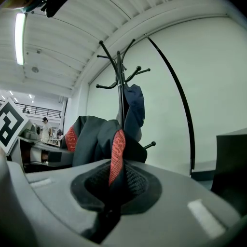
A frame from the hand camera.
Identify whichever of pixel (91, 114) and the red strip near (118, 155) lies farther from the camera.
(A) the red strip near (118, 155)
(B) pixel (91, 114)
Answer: (B)
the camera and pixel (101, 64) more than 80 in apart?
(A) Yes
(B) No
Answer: (B)
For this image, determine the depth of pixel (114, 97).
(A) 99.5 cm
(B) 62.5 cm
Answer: (A)
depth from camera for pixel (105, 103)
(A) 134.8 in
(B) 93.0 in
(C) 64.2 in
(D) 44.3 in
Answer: (D)
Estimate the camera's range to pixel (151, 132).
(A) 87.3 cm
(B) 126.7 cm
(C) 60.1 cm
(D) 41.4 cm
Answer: (C)
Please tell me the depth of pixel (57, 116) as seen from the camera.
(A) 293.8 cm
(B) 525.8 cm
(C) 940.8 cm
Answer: (B)
